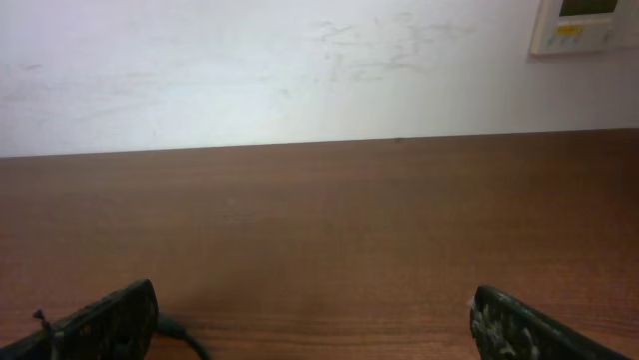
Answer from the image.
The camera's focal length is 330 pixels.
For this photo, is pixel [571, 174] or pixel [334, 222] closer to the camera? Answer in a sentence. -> Pixel [334, 222] is closest.
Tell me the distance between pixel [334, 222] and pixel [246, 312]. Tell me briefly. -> Around 6.1 in, point to point.
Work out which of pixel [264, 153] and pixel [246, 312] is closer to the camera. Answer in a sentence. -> Pixel [246, 312] is nearer the lens.
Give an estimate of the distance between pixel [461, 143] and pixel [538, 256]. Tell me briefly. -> 11.5 in
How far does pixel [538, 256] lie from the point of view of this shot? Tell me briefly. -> Around 13.1 in.
